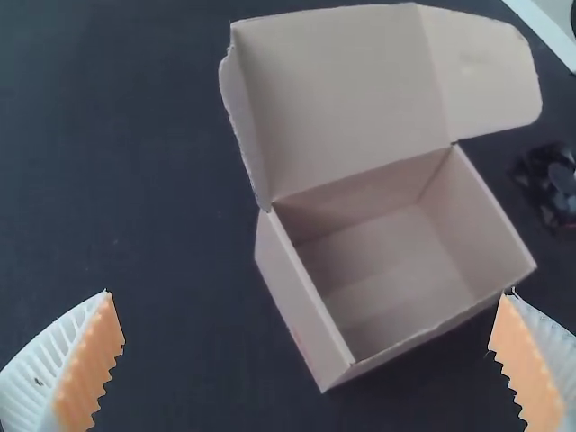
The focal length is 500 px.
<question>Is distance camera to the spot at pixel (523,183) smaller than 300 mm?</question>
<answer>No</answer>
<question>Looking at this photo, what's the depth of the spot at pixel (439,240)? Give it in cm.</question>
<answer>44.7 cm</answer>
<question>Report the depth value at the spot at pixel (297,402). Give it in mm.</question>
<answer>356 mm</answer>
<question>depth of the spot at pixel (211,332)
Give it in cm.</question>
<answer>37.1 cm</answer>
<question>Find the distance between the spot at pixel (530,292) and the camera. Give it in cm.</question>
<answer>44.4 cm</answer>
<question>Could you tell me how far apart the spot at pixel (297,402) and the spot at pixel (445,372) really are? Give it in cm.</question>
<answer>12.8 cm</answer>
